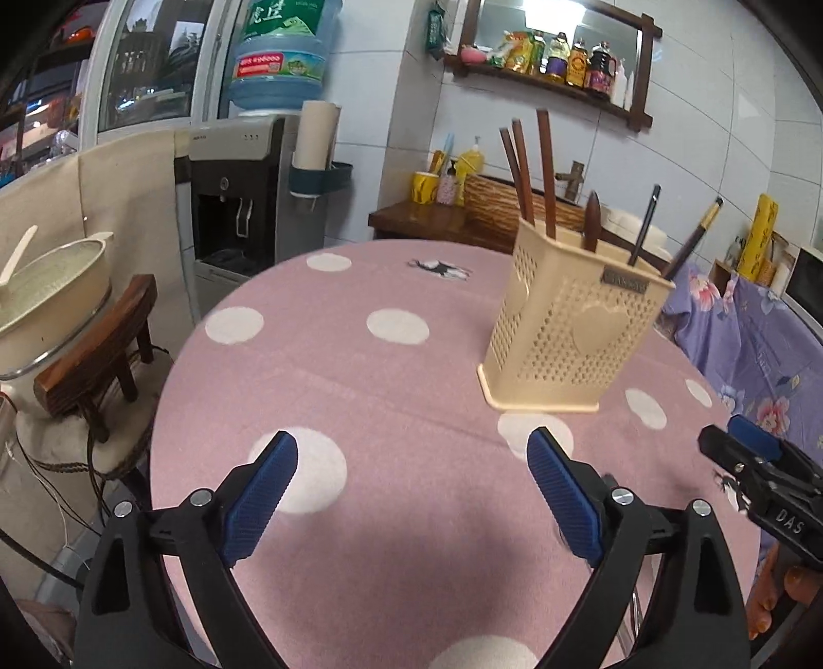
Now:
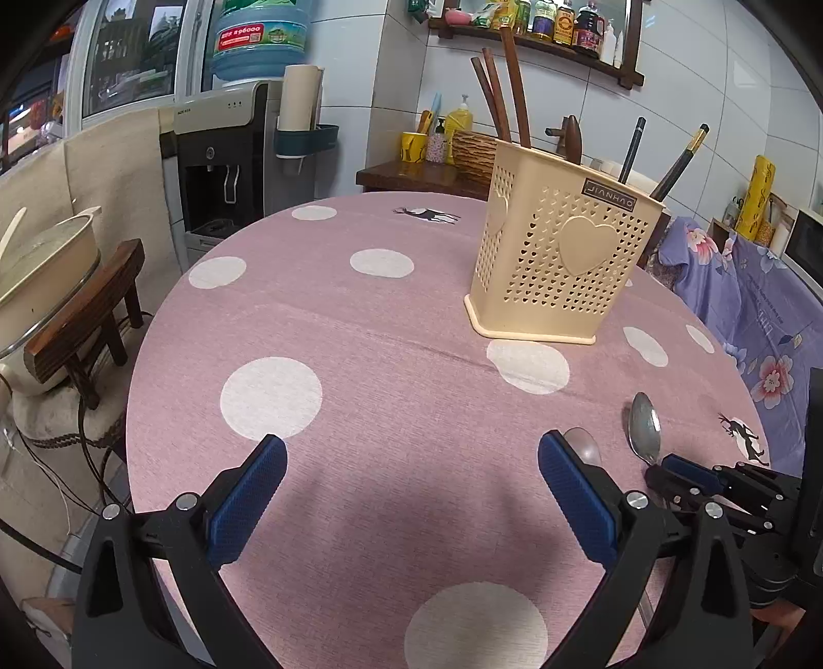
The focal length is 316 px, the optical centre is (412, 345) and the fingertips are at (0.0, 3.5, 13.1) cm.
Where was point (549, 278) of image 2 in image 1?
[560, 357]
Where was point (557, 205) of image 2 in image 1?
[575, 293]
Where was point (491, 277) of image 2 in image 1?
[507, 358]
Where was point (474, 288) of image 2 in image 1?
[488, 361]
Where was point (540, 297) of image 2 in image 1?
[550, 373]
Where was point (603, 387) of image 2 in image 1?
[603, 455]
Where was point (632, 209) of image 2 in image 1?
[644, 291]
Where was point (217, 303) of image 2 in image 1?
[236, 362]
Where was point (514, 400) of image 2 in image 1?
[521, 473]
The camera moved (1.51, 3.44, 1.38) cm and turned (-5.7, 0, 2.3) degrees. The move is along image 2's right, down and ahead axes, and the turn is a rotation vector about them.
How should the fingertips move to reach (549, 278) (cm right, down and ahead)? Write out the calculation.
Same point in image 1: (560, 357)
Lens distortion: too large to triangulate
Depth: about 22.6 cm
Right of the camera: about 10.7 cm
Down from the camera: about -5.2 cm
From the fingertips = (right, down, depth) - fingertips = (10.7, -5.2, 22.6) - (0.0, 3.5, 13.1) = (10.7, -8.7, 9.5) cm
If I closed now, would that point be between the fingertips? no
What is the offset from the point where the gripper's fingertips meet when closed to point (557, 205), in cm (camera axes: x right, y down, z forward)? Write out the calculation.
Same point in image 1: (575, 293)
Lens distortion: too large to triangulate
Depth: about 18.2 cm
Right of the camera: about 9.8 cm
Down from the camera: about -9.5 cm
From the fingertips = (right, down, depth) - fingertips = (9.8, -9.5, 18.2) - (0.0, 3.5, 13.1) = (9.8, -13.0, 5.1) cm
If I closed now, would that point be between the fingertips? no
